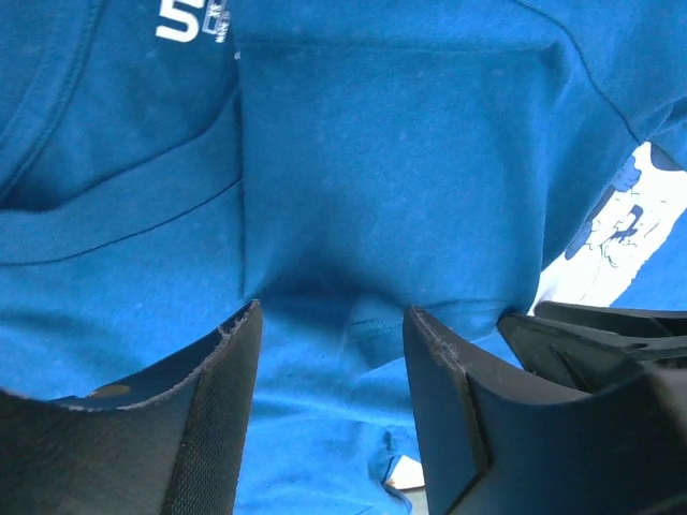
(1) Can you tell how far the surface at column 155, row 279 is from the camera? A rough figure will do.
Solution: 16cm.
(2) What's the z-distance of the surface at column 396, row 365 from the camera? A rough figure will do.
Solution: 24cm.
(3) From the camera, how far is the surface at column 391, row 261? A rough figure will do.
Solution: 20cm.
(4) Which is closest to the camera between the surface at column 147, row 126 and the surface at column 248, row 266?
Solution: The surface at column 147, row 126.
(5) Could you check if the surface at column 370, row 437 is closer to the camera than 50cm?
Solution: Yes.
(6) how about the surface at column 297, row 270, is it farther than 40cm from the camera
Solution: No.
